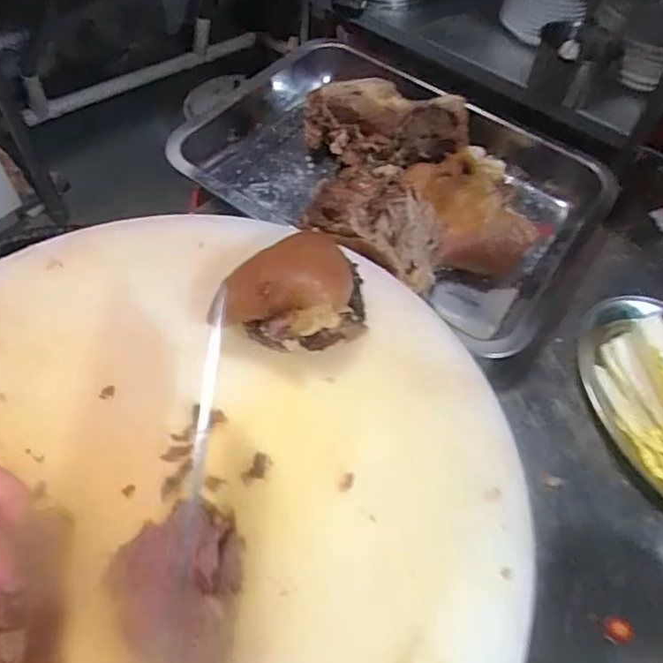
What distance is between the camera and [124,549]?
0.895ft

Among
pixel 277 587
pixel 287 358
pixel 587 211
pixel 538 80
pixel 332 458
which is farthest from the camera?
pixel 538 80

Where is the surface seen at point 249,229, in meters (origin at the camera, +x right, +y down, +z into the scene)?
(-0.059, -0.073, 0.395)

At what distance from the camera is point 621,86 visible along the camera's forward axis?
1.26 meters

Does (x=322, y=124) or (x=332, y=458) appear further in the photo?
(x=322, y=124)

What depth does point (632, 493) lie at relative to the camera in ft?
1.30

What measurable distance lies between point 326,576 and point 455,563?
0.07 metres

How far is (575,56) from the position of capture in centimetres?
123.5

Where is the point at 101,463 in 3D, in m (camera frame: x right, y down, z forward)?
(-0.122, 0.070, 0.299)

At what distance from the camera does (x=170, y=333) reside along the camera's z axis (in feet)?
1.13

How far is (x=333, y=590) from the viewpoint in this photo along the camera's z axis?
27.4 centimetres

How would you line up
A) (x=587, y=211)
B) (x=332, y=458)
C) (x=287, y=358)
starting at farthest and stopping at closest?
(x=587, y=211) → (x=287, y=358) → (x=332, y=458)

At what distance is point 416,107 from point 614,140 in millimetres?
915

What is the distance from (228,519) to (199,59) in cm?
213.0

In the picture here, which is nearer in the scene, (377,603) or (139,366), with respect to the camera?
(377,603)

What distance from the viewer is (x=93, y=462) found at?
0.30 m

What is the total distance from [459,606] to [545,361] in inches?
9.23

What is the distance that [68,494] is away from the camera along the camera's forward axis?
0.29 m

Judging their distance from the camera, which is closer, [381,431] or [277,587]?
[277,587]

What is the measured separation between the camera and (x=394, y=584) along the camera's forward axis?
0.28 metres

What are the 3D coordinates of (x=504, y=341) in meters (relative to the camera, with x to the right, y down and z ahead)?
(0.127, 0.007, 0.409)

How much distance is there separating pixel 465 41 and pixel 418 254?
4.474ft

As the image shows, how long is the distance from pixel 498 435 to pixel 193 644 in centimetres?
18.8
